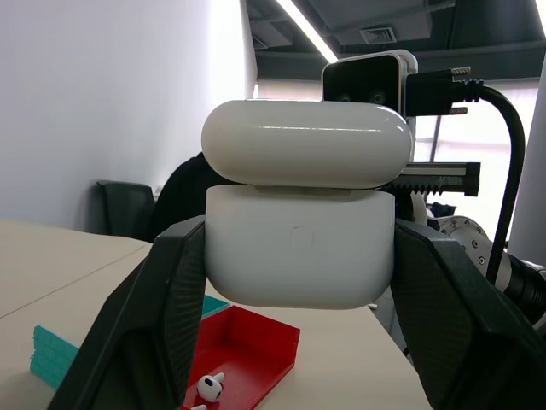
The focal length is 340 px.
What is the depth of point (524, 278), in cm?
28.0
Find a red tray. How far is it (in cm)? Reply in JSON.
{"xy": [245, 345], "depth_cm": 36.9}
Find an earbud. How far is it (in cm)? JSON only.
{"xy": [209, 388], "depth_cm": 25.8}
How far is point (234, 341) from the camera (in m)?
0.374
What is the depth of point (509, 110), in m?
0.149
